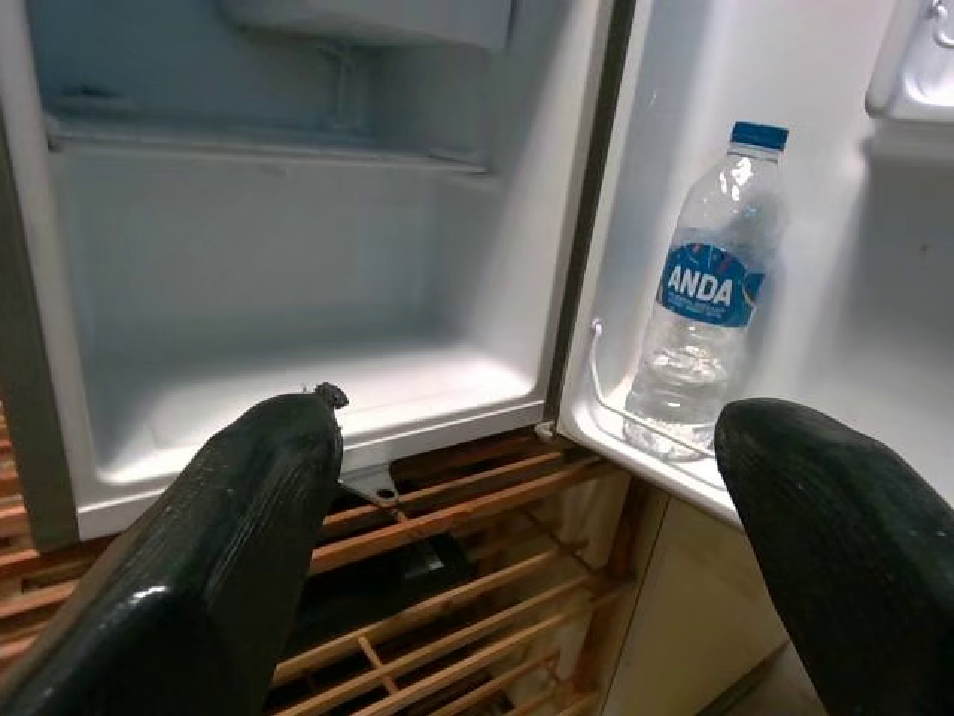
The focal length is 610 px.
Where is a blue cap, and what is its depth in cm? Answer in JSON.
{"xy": [760, 134], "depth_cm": 35.5}
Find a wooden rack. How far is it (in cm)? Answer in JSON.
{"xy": [474, 637], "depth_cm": 56.4}
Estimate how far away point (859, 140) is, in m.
0.364
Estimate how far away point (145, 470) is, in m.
0.375
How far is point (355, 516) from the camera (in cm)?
42.1
